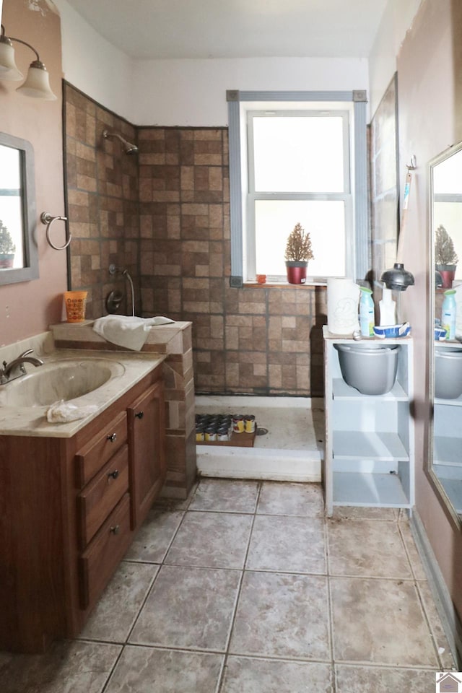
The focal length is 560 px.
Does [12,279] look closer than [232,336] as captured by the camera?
Yes

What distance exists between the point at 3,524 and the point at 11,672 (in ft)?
1.51

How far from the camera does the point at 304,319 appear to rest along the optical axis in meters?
4.12

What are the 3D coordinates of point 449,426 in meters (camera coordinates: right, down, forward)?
(0.75, 0.27, 1.91)

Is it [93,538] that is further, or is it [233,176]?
[233,176]

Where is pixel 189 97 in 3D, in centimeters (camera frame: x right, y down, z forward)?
(-30, -179, 400)

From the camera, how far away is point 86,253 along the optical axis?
3.31m

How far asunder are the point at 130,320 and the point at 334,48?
2.41 m

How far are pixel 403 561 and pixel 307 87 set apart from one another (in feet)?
10.4

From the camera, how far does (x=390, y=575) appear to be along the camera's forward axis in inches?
88.8

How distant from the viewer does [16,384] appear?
223 centimetres

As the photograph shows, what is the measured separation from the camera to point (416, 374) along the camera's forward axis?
2553 mm

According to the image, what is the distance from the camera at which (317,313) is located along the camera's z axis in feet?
13.5

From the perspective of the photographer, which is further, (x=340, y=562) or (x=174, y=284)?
(x=174, y=284)

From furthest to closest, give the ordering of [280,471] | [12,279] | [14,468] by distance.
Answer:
[280,471] > [12,279] > [14,468]

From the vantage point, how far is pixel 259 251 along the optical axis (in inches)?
169

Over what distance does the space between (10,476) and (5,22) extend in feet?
6.28

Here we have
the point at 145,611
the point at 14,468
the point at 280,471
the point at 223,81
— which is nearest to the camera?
the point at 14,468

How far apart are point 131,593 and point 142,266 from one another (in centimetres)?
258

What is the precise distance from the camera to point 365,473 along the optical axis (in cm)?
300

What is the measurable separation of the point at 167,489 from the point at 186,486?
0.34 feet

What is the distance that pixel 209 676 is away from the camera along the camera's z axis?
173cm

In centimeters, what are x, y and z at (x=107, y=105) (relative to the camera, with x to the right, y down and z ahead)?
(-79, -156, 358)
